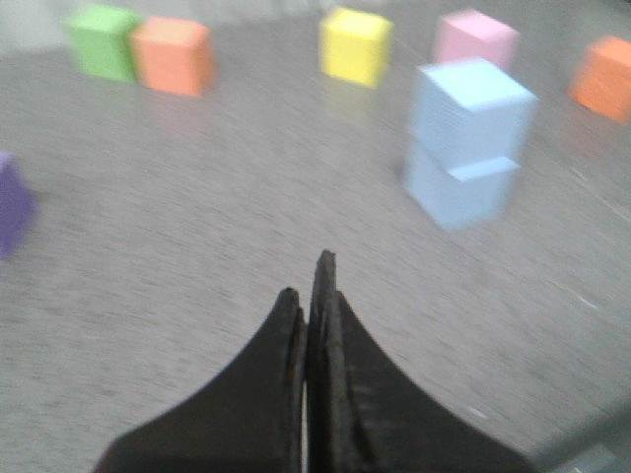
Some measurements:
- How long would a straight line from point <491, 169> to point <308, 413> be (mm)? Digits only.
= 338
- Depth of point <491, 169> from the viewer (mm)? Digits only.
= 395
- Say the depth of point <493, 40>. Use mm. Digits only.
= 584
- Find the depth of point <308, 413>. Use mm. Digits only.
= 100
- From the camera, how far is point <574, 418> (mm)? Digits only.
= 306
- depth of point <310, 88> relative to point <27, 187>, how much more
Use mm. Digits only.
= 181
